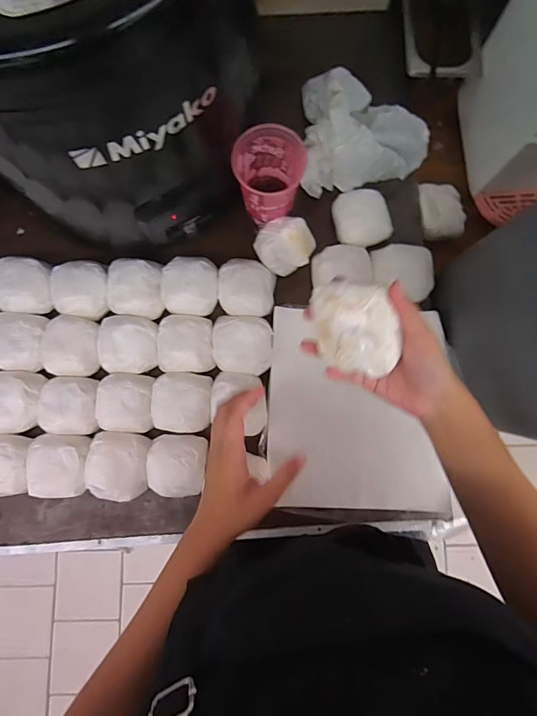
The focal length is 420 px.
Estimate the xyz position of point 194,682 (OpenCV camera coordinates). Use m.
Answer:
(-0.038, 0.167, 0.215)

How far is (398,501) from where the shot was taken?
1.860ft

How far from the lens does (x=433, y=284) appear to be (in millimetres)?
580

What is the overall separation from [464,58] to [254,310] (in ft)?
1.615

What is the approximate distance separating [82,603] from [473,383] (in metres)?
1.429

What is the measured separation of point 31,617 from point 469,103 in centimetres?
175.8

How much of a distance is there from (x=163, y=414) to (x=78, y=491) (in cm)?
14.8

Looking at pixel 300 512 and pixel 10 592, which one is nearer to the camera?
pixel 300 512

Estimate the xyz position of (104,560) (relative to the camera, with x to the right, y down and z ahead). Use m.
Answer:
(-0.548, 0.677, 1.394)

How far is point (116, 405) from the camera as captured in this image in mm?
551

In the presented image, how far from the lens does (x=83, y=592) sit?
53.48 inches

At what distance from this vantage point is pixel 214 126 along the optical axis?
0.491 metres

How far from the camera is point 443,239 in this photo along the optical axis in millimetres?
661

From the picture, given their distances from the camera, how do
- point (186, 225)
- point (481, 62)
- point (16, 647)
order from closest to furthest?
point (186, 225) < point (481, 62) < point (16, 647)

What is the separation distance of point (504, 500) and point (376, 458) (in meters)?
0.217

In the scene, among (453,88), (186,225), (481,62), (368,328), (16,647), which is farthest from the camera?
(16,647)

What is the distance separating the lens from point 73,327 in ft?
1.844

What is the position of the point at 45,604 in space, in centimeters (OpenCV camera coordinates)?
(-70.5, 77.8, 131.7)

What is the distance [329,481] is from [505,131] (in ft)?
1.804

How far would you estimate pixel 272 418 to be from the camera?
0.578 metres

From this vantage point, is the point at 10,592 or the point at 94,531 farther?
the point at 10,592

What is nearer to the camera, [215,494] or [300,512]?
[215,494]

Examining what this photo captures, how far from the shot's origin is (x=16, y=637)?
1.320 meters
